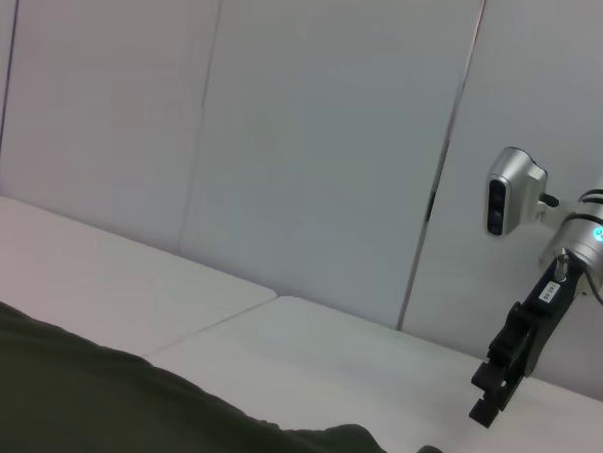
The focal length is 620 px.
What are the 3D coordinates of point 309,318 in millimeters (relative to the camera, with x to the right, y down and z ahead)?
(11, 119, 810)

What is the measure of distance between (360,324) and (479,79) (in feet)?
1.136

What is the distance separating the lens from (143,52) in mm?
929

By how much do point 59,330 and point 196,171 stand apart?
389mm

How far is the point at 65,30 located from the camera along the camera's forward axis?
0.971 metres

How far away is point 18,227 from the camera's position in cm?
91.3

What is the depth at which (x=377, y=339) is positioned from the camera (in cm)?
78.8

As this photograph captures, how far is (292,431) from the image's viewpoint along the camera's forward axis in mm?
505

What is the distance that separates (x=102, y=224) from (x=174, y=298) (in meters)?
0.298

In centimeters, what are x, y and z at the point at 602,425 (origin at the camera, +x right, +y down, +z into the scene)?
(32.1, 21.3, 67.3)

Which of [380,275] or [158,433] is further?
[380,275]

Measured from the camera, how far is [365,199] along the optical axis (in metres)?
0.837

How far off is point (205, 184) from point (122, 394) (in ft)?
1.518

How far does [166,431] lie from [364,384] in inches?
9.55

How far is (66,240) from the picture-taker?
0.902 m

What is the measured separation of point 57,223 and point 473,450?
70.5cm

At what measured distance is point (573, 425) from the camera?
25.88 inches

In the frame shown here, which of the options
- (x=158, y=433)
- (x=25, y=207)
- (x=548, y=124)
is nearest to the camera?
(x=158, y=433)

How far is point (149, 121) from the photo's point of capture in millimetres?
941

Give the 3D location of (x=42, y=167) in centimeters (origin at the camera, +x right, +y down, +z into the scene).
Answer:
(-42.2, -9.6, 102.3)

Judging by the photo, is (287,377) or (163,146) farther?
(163,146)

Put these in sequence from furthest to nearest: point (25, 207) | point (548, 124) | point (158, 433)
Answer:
1. point (25, 207)
2. point (548, 124)
3. point (158, 433)
